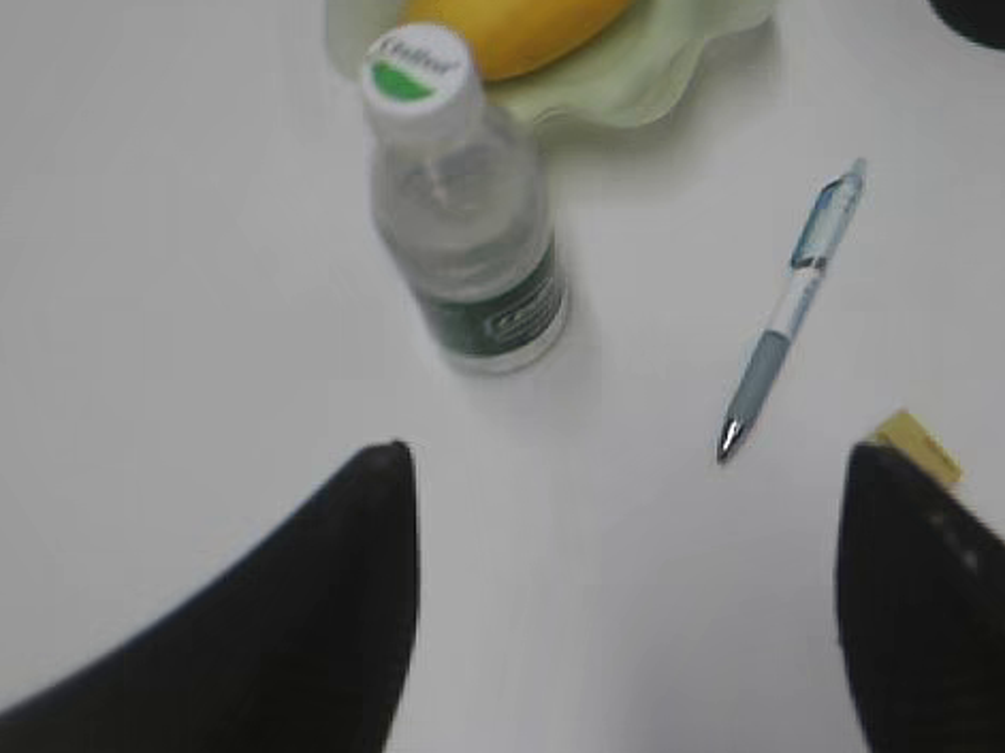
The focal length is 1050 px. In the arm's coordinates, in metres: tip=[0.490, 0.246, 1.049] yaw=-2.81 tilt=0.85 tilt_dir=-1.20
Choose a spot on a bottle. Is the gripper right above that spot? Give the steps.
Bottle: pixel (461, 212)
Where the gripper would land: (640, 710)
Offset right in the image: about -0.054 m
Offset up in the image: about 0.133 m
Image right, in the arm's axes = (cos(yaw), sin(yaw)) = (cos(-2.81), sin(-2.81)) = (-0.946, -0.326)
Image up, in the arm's axes = (-sin(yaw), cos(yaw)) = (0.326, -0.946)
Move = offset right * image right + offset up * image up = -0.054 * (-0.946, -0.326) + 0.133 * (0.326, -0.946) = (0.094, -0.108) m
New position = tip + move = (0.490, 0.246) + (0.094, -0.108) = (0.584, 0.138) m
Distance to move = sqrt(0.094^2 + (-0.108)^2) = 0.143 m
Lined up (within 0.02 m)? 0.143 >= 0.02, so no
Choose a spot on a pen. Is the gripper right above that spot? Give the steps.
Pen: pixel (837, 201)
Where the gripper would land: (640, 710)
Offset right in the image: about 0.085 m
Offset up in the image: about 0.197 m
Image right, in the arm's axes = (cos(yaw), sin(yaw)) = (cos(-2.81), sin(-2.81)) = (-0.946, -0.326)
Image up, in the arm's axes = (-sin(yaw), cos(yaw)) = (0.326, -0.946)
Move = offset right * image right + offset up * image up = 0.085 * (-0.946, -0.326) + 0.197 * (0.326, -0.946) = (-0.016, -0.214) m
New position = tip + move = (0.490, 0.246) + (-0.016, -0.214) = (0.474, 0.032) m
Distance to move = sqrt((-0.016)^2 + (-0.214)^2) = 0.215 m
Lined up (within 0.02 m)? 0.215 >= 0.02, so no
